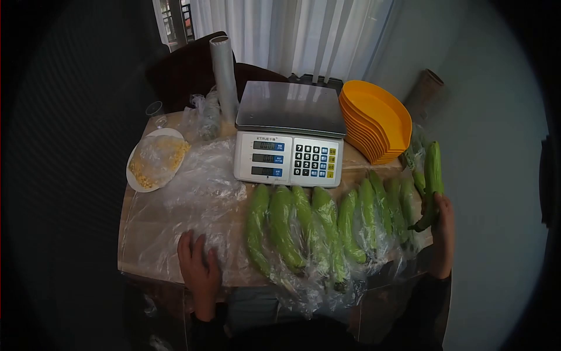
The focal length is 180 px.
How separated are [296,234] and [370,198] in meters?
0.225

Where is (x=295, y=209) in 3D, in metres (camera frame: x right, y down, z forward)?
(0.038, 0.066, 0.423)

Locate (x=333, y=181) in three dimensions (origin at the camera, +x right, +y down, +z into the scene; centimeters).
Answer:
(14.3, 0.1, 46.0)

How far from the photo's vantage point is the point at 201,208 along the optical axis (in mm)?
440

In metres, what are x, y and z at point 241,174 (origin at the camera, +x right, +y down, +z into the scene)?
(-0.096, -0.019, 0.452)

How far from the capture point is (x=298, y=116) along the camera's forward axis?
6.259 feet

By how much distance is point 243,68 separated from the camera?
4.607 feet

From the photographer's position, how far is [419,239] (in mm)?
393

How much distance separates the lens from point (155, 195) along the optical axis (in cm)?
43.9

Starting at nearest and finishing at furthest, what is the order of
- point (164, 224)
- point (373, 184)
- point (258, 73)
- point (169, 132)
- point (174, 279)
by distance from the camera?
point (174, 279) < point (164, 224) < point (373, 184) < point (169, 132) < point (258, 73)

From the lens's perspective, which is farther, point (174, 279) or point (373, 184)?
point (373, 184)

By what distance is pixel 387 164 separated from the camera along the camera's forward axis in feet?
1.813

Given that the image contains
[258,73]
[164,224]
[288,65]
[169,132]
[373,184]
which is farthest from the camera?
[288,65]

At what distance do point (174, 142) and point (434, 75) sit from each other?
2.198 metres

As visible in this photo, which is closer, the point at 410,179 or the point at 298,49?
the point at 410,179

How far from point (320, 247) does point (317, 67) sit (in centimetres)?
194.8

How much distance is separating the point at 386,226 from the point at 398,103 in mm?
430

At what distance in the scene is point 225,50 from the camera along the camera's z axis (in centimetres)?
33.6

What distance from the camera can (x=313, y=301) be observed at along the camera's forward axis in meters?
0.331

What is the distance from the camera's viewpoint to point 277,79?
56.91 inches

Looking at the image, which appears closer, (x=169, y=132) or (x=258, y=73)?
(x=169, y=132)

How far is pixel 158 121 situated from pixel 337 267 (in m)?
0.761

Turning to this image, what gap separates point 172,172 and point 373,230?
55.7cm
